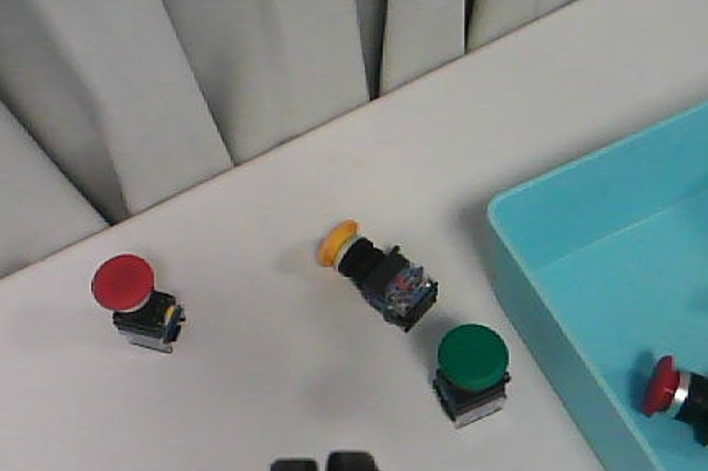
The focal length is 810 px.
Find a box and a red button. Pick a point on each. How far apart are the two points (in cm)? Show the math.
Box: at (632, 251), depth ≈ 53.3 cm
Red button: at (123, 282), depth ≈ 49.4 cm
Difference in the image plane ≈ 32.3 cm
Depth difference = 53.3 - 49.4 = 3.9 cm
Straight-line distance = sqrt(difference in the image plane^2 + depth difference^2) = sqrt(32.3^2 + 3.9^2) = 32.5 cm
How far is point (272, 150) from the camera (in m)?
0.62
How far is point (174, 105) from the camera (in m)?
0.52
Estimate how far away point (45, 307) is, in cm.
57.9
